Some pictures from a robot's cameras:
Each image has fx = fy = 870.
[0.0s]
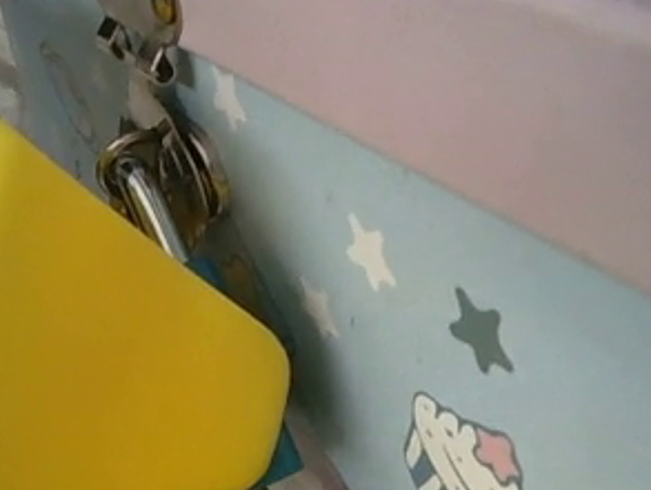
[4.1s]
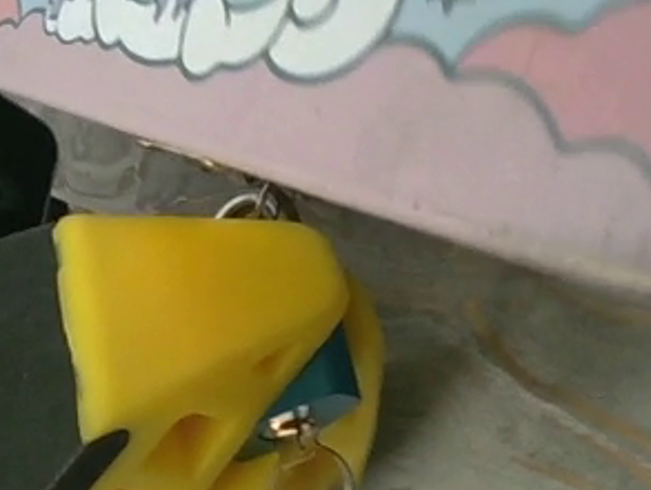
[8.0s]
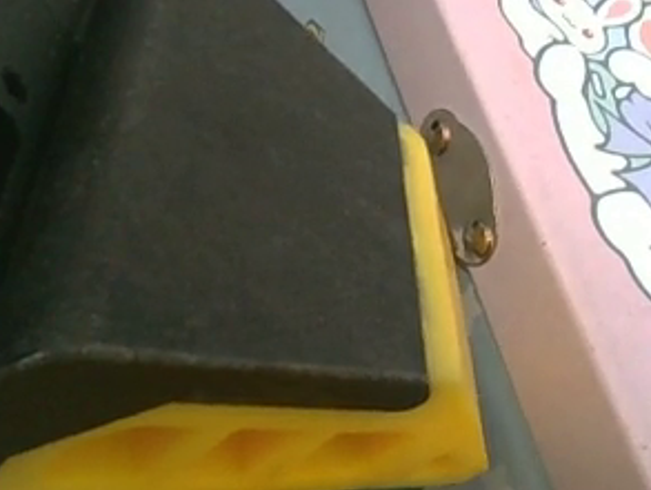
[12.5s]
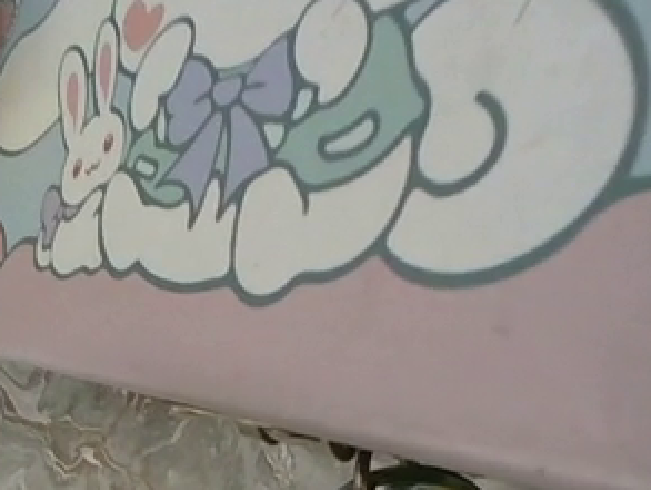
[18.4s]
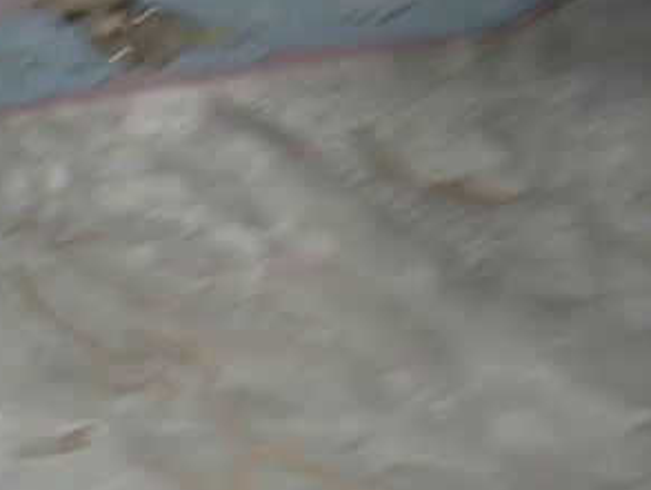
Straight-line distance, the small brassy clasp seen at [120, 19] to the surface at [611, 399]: 5 inches.
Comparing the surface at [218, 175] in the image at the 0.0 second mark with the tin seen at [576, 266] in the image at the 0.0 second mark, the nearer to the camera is the tin seen at [576, 266] in the image at the 0.0 second mark.
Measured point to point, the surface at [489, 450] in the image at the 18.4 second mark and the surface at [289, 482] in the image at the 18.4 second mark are 2 inches apart.
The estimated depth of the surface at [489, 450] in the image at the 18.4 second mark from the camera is 7 inches.
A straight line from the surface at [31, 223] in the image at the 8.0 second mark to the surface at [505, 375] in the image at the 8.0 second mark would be 2 inches long.
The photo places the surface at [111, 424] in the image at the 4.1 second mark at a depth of 4 inches.
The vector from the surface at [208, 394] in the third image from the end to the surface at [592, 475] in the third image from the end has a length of 2 inches.
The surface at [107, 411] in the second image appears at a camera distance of 4 inches.
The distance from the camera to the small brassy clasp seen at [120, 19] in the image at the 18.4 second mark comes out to 7 inches.
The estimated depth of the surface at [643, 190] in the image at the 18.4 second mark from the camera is 7 inches.
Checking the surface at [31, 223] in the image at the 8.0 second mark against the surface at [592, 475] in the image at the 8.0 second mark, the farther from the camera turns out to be the surface at [592, 475] in the image at the 8.0 second mark.
